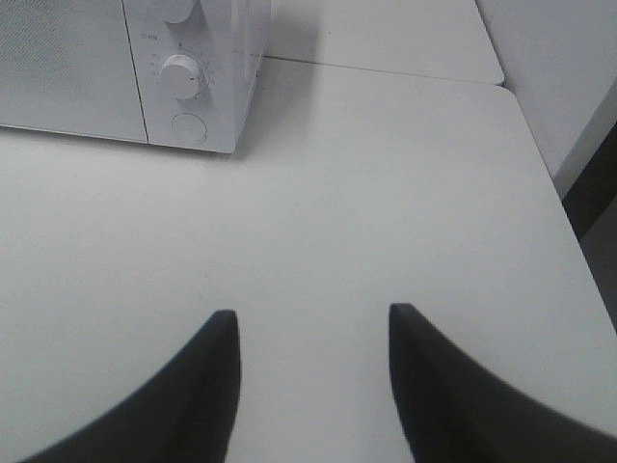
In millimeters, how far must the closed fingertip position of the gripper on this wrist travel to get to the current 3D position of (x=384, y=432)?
264

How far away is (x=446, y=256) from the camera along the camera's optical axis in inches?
18.27

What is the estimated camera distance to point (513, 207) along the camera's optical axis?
0.520 metres

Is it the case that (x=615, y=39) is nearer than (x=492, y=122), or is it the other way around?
(x=615, y=39)

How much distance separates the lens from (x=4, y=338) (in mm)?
370

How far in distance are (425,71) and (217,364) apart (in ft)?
2.210

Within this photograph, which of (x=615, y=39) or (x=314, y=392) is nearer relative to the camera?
(x=314, y=392)

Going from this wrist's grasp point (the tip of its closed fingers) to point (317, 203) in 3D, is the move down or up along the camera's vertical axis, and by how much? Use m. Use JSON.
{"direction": "up", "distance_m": 0.043}

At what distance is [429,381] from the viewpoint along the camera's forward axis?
89 millimetres

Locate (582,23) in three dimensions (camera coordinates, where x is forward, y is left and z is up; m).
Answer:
(0.535, -0.301, 0.210)

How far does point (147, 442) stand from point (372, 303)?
1.201 ft

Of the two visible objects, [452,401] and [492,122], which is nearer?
[452,401]

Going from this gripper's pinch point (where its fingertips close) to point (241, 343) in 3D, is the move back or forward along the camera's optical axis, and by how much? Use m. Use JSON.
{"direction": "forward", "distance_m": 0.263}

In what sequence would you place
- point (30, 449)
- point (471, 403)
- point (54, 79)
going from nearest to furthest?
point (471, 403)
point (30, 449)
point (54, 79)

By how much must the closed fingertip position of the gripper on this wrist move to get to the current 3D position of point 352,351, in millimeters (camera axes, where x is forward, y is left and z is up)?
(267, -35, -79)

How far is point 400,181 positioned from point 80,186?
1.090ft

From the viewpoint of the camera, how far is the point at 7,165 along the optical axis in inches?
19.48

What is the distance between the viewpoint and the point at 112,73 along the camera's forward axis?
452mm

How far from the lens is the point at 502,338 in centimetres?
40.9

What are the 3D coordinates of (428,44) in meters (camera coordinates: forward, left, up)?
(0.749, -0.185, 0.262)

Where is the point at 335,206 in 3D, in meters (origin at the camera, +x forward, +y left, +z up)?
(0.495, -0.027, 0.008)

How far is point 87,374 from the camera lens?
0.357m

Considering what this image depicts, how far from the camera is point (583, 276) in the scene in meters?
0.463

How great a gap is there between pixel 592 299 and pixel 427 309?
0.157 metres

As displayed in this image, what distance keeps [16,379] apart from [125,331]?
0.256 ft

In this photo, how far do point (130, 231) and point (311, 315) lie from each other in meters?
0.188

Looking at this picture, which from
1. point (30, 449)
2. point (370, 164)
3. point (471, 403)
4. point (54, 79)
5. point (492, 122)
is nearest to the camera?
point (471, 403)
